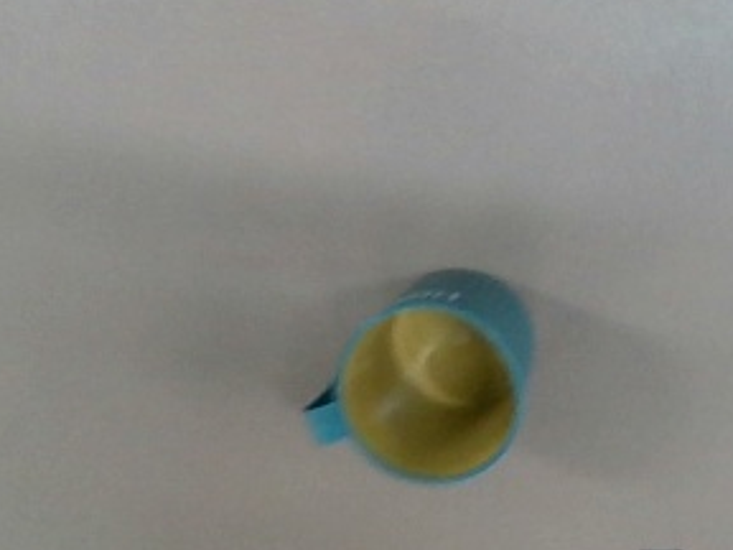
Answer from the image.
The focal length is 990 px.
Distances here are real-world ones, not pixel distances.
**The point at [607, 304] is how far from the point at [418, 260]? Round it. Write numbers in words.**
ten centimetres

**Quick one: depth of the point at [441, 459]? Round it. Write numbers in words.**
forty-five centimetres

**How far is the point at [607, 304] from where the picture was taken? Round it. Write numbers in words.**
fifty centimetres

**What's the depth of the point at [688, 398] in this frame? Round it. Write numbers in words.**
forty-nine centimetres

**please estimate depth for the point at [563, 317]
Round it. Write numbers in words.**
fifty centimetres

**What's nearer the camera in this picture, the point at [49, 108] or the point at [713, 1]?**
the point at [713, 1]

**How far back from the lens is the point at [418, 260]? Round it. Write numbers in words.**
fifty-one centimetres

